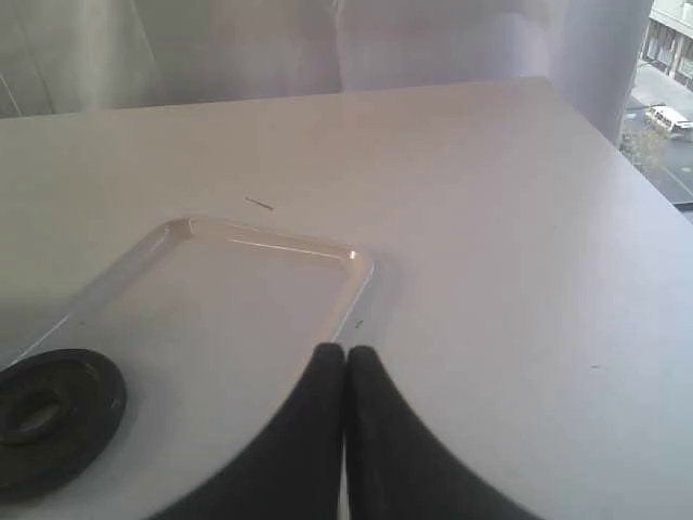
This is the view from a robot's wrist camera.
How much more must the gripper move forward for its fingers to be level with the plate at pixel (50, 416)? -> about 0.156 metres
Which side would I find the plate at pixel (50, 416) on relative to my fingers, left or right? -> left
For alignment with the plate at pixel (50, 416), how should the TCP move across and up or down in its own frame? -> 0.168 metres to the left; 0.135 metres down
